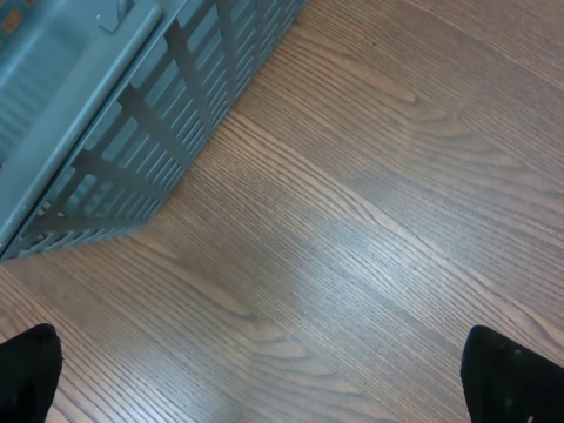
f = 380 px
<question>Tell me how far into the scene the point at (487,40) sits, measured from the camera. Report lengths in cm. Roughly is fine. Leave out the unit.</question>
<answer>42</answer>
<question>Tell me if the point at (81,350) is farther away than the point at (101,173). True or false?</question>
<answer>true</answer>
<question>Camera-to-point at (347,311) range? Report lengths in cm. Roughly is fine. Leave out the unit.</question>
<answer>39</answer>
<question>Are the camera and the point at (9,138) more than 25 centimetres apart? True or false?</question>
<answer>true</answer>
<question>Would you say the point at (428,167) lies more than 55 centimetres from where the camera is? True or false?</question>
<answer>false</answer>
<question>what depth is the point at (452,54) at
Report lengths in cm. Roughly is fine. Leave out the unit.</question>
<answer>42</answer>
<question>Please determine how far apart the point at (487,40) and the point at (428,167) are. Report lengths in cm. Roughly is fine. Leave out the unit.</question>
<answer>15</answer>
